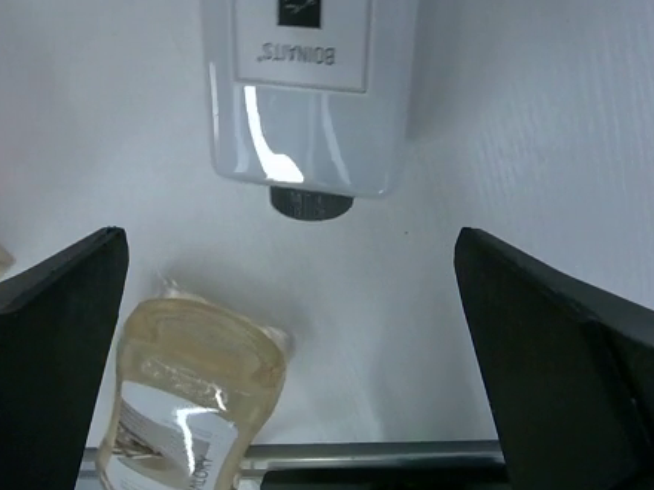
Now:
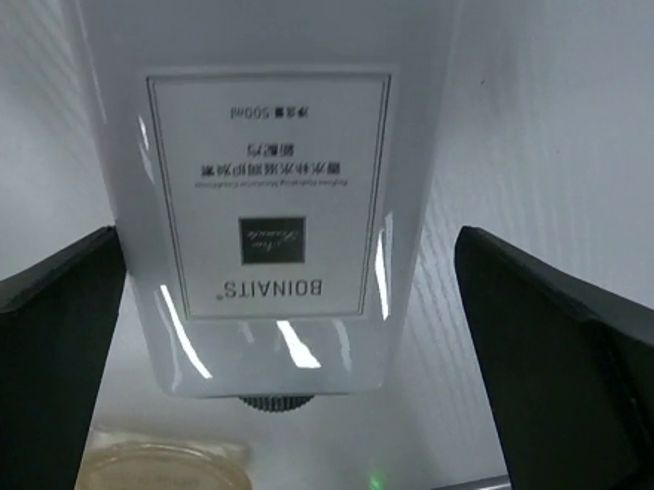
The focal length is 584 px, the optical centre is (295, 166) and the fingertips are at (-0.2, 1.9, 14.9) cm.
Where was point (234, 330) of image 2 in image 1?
[268, 97]
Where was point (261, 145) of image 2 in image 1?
out of view
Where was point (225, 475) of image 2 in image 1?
[266, 357]
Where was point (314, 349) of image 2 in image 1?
[328, 130]
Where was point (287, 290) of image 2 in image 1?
[308, 56]
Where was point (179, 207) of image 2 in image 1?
out of view
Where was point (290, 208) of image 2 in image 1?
out of view
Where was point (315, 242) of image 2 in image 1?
[329, 9]
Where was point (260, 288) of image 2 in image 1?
[289, 52]
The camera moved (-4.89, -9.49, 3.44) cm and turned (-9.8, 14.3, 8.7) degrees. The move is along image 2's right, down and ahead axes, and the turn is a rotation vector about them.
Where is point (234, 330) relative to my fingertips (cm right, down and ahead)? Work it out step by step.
In image 1: (268, 97)
Lens distortion: small
Without the rotation = (268, 97) rotated by (9.8, -14.3, -8.7) degrees = (94, 4)
Parallax in y = 4 - 330 = -326 px
Pixels from centre = 4 - 166 = -162 px
Depth = (focal length × move down - pixels from centre × move ahead) / parallax = (584 × (-9.49) - (-162) × 3.44) / (-326) = (-5542.16 - (-557.28)) / (-326) = -4984.88 / (-326) = 15.3 cm
Right of the camera = (x - centre x) × depth / focal length = (234 - 295) × 15.3 / 584 = -1.6 cm
Down from the camera = (y - centre y) × depth / focal length = (330 - 166) × 15.3 / 584 = 4.3 cm
From the fingertips = (right, down, depth) - fingertips = (-1.6, 4.3, 15.3) - (-0.2, 1.9, 14.9) = (-1.4, 2.4, 0.4) cm
Is that point where the fingertips would close? no
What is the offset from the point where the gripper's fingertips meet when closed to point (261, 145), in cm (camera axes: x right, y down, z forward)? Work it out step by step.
In image 1: out of view, so can't triangulate
Estimated depth ≈ 12.0 cm
Right of the camera = (x - centre x) × depth / focal length = (261 - 295) × 12.0 / 584 = -0.7 cm
Down from the camera = (y - centre y) × depth / focal length = (145 - 166) × 12.0 / 584 = -0.4 cm
From the fingertips = (right, down, depth) - fingertips = (-0.7, -0.4, 12.0) - (-0.2, 1.9, 14.9) = (-0.5, -2.3, -2.9) cm
Is that point where the fingertips would close? no
